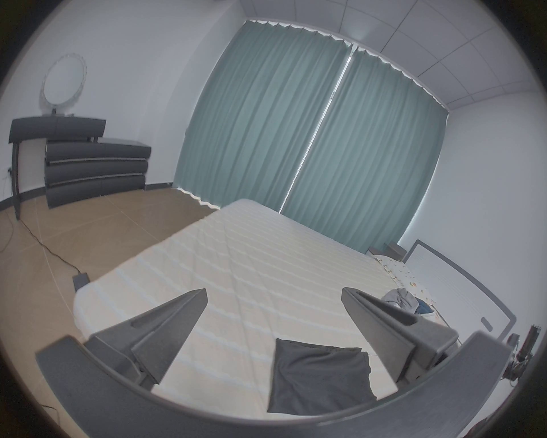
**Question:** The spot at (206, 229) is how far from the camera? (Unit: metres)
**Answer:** Somewhere near 0.66 m.

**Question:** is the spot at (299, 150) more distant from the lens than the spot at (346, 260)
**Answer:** Yes

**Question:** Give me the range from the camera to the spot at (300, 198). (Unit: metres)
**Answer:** The depth is 1.76 m.

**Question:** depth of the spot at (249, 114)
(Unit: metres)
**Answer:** The camera is 1.57 m from the spot at (249, 114).

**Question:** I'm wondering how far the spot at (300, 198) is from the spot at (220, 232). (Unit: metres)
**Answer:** They're about 1.25 m apart.

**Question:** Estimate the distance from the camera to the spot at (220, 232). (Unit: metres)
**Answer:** About 0.69 m.

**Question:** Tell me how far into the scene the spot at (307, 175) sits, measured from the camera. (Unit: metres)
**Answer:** Maybe 1.68 m.

